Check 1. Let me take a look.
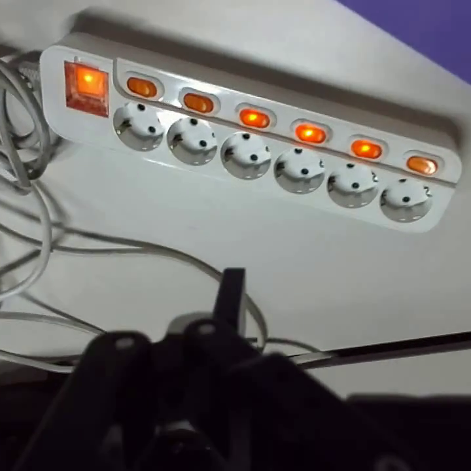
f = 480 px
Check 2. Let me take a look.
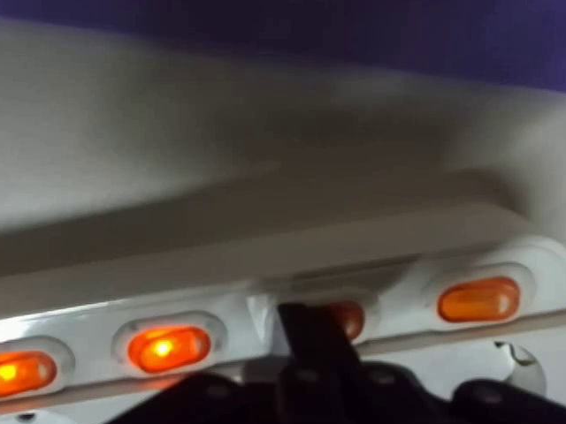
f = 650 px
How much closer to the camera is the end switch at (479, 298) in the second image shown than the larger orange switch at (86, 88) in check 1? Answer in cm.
16.7 cm

